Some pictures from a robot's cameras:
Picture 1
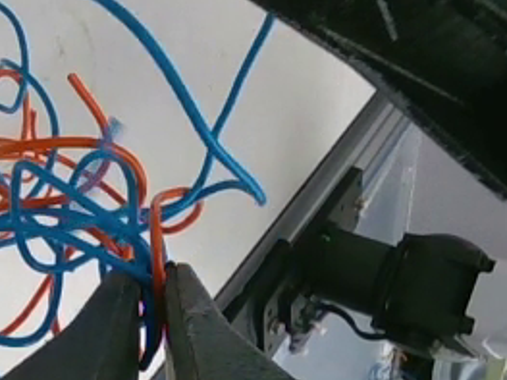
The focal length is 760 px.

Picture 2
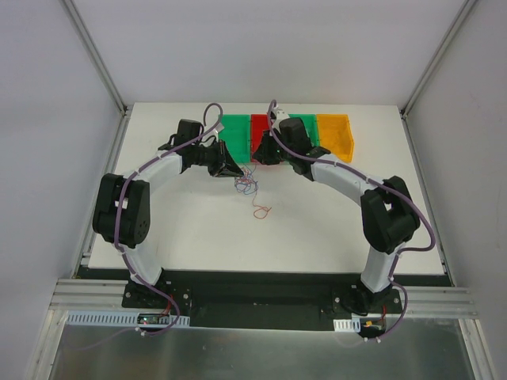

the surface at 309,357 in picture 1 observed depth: 74.8cm
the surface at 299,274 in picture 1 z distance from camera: 61.8cm
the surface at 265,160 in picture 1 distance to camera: 52.2cm
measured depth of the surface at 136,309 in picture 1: 12.3cm
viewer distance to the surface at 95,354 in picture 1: 9.5cm
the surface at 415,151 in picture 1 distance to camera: 91.5cm
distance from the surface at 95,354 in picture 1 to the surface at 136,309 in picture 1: 2.8cm
